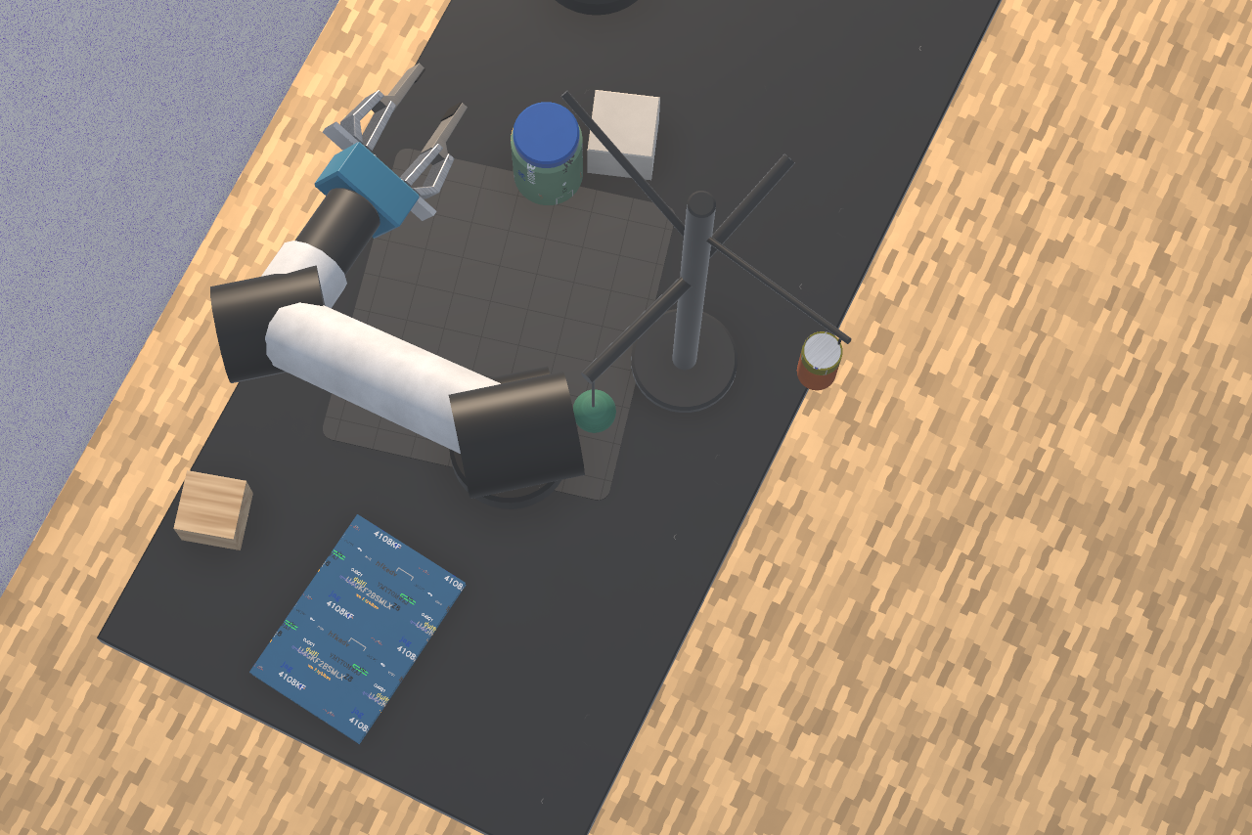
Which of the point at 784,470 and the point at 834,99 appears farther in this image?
the point at 784,470

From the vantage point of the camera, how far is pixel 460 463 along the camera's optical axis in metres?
2.53

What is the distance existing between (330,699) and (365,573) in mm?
125

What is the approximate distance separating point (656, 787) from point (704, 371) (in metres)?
0.93

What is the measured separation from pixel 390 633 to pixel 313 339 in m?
0.37

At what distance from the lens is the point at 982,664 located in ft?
11.14

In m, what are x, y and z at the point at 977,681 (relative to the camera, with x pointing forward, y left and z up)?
(3.391, -0.450, -0.338)

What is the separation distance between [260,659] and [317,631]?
59 millimetres

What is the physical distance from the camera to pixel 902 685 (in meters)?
3.39

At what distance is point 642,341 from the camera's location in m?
2.58

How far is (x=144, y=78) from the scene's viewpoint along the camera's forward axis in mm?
3032

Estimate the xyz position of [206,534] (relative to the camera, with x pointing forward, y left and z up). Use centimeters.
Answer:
(249.1, 39.4, -11.0)

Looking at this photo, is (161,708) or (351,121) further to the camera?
(161,708)

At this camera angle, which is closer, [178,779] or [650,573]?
[650,573]

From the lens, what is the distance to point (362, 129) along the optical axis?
3.58 metres

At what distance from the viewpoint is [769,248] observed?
2.62 meters

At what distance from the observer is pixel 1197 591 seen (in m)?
3.42
